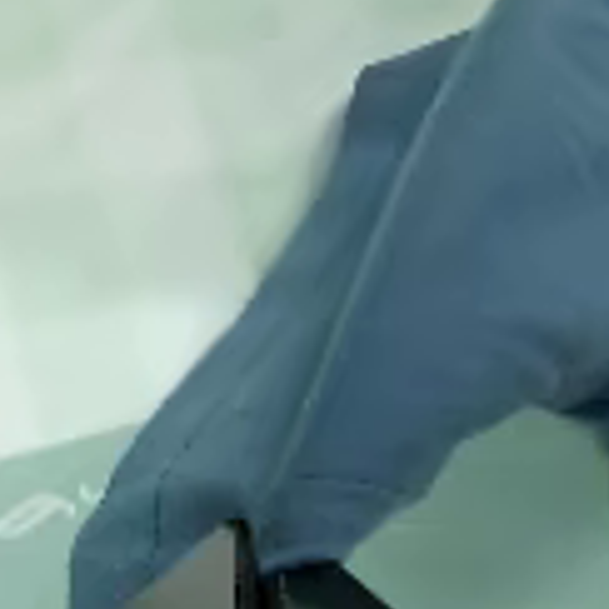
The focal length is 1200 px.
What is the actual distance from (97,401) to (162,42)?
12.9 cm

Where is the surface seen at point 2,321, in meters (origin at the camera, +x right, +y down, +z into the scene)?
(-0.096, 0.006, 0.380)

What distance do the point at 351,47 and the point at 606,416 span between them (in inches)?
6.41

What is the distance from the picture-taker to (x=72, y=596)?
0.36 meters

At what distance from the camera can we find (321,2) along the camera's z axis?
1.462ft

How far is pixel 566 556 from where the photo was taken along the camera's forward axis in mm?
427

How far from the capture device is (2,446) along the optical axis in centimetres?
37.1

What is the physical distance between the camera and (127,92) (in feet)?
1.35

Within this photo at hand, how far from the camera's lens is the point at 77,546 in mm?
367

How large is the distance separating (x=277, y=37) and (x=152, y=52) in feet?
0.15

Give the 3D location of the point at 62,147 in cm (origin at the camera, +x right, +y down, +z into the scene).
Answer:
(-8.0, -5.2, 40.1)

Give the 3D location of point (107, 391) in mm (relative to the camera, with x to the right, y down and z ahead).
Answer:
(-64, 28, 386)

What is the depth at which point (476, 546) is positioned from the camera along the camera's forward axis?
416mm

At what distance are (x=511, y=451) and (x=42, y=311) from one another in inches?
6.78

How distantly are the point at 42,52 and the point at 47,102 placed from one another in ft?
0.06

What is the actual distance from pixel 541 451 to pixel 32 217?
0.647 feet

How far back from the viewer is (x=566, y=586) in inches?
16.70

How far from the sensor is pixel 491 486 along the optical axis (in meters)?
0.42
